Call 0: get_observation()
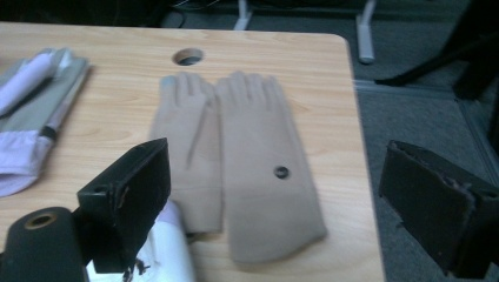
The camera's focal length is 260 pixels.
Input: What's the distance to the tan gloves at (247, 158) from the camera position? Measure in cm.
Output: 26.4
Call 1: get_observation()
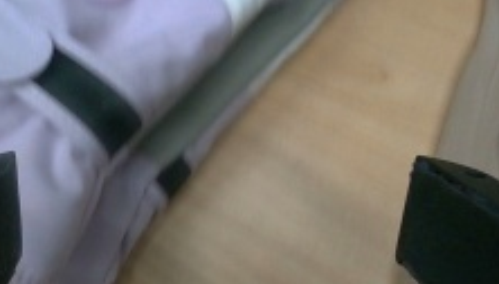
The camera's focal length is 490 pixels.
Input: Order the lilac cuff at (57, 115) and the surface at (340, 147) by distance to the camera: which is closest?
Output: lilac cuff at (57, 115)
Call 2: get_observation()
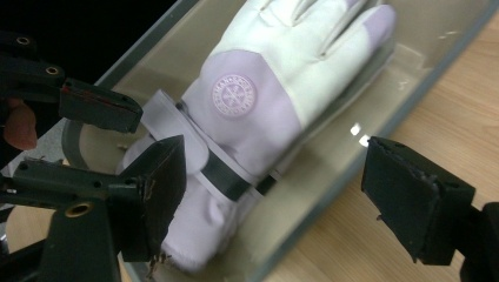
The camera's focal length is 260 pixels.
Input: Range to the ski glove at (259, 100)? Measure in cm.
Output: 17.2
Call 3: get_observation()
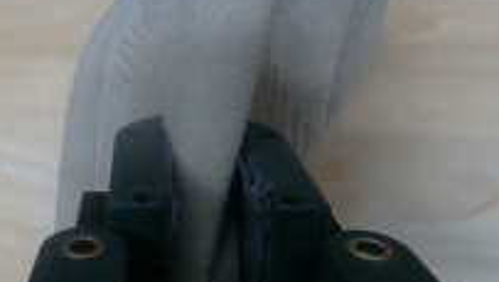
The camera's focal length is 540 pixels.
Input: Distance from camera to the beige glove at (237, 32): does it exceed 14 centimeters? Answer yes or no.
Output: No
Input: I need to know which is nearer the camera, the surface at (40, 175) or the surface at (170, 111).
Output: surface at (170, 111)
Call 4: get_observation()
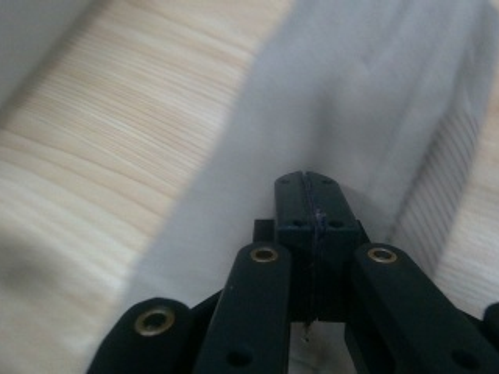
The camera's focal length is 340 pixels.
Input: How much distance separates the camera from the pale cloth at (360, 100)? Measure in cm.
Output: 14.0
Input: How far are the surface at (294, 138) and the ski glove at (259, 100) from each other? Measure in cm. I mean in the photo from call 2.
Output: 3.5
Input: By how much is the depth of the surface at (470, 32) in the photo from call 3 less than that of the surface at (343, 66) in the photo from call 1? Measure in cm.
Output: 4.4
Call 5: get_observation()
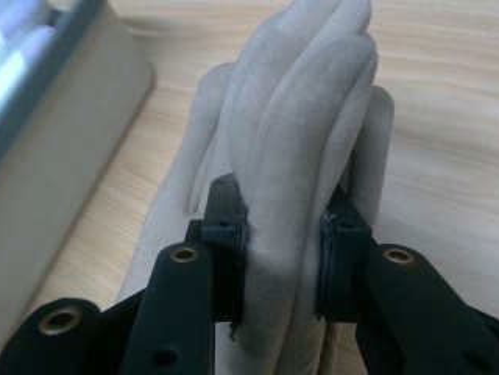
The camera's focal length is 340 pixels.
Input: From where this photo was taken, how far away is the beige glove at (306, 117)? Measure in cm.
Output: 7.7
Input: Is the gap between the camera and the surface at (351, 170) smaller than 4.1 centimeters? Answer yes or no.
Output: No
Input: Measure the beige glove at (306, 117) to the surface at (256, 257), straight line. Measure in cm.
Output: 3.4
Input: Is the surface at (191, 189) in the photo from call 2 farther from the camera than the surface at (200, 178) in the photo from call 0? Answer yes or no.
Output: No
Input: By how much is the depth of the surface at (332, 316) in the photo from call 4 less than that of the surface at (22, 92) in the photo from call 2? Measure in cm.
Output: 4.9
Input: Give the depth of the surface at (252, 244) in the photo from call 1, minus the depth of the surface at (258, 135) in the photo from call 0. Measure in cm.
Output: -8.5
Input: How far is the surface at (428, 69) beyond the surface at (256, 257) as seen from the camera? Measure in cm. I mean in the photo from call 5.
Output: 12.7
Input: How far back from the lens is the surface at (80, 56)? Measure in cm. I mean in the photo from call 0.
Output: 42.4
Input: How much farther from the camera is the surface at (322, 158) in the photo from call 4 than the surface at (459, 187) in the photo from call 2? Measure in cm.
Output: 6.6
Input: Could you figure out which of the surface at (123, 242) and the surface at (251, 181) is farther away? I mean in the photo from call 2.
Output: surface at (251, 181)
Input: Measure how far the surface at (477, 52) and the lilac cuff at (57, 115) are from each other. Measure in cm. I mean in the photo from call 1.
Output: 19.3
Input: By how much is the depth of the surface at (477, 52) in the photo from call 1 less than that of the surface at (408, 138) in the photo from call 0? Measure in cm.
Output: 78.7
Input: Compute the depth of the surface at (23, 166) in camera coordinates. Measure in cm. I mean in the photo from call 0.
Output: 25.4
